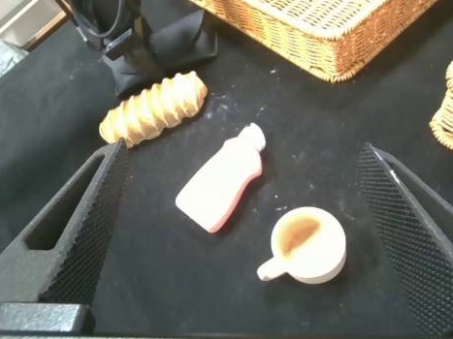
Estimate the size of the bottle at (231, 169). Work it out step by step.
Physical span ≈ 11.3 cm
Edge pixels: (192, 219), (262, 132)
Span in the image = √((262 - 192)² + (219 - 132)²) = 112 px
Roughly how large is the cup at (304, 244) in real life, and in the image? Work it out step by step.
Physical span ≈ 5.6 cm
Edge pixels: (271, 242), (345, 247)
Span in the image = √((345 - 271)² + (247 - 242)²) = 74 px
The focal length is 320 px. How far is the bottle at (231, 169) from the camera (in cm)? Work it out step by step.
Depth = focal length · physical span / span in the image = 320 · 11.3 / 112 = 32.3 cm
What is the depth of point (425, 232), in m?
0.077
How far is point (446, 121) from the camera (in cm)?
26.2
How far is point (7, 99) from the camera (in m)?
0.596
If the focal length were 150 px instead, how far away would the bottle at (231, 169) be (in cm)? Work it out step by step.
Depth = focal length · physical span / span in the image = 150 · 11.3 / 112 = 15.1 cm
